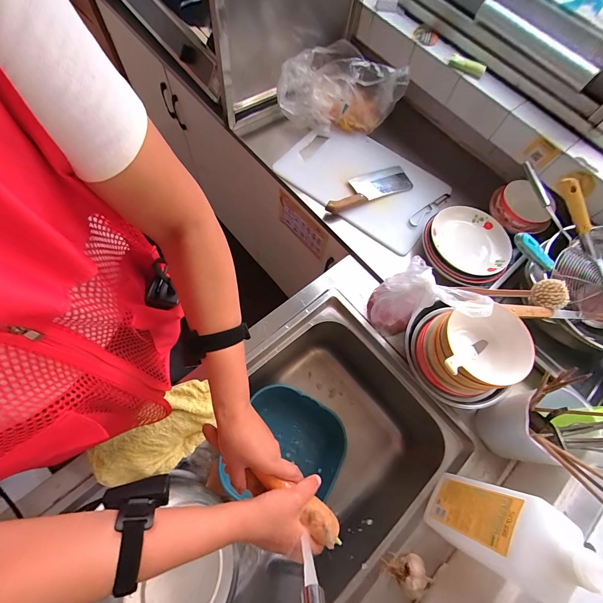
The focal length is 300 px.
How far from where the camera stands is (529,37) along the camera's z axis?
0.65 metres

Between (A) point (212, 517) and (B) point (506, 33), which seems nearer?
(A) point (212, 517)

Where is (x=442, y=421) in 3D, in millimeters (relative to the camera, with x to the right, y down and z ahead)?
(291, 248, 613)

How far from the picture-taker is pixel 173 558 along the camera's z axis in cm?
31.5

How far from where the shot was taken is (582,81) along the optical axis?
65.6 centimetres

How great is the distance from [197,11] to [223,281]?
2.950 feet

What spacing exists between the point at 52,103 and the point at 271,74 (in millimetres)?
779

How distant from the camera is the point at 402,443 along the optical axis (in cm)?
74.6

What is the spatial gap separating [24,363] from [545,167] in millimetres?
1034

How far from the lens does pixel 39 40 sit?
0.571 ft

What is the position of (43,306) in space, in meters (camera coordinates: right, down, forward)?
(-0.205, 0.004, 0.237)

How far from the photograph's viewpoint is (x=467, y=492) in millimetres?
465

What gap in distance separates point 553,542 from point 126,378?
0.53 metres

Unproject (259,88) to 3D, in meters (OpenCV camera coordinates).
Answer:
(-0.118, -0.599, 0.834)

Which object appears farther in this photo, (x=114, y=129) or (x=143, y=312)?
(x=143, y=312)

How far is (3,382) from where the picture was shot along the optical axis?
0.795ft

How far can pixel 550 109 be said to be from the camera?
2.350ft

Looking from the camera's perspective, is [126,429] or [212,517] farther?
[126,429]

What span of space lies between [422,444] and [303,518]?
0.44m

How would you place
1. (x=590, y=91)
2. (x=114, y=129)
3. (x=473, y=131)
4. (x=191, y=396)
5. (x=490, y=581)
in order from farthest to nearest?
(x=473, y=131), (x=590, y=91), (x=191, y=396), (x=490, y=581), (x=114, y=129)

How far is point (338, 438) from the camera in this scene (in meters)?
0.70

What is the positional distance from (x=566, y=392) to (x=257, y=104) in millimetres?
1001

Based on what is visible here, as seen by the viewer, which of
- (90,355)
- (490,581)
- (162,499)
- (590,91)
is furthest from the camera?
(590,91)
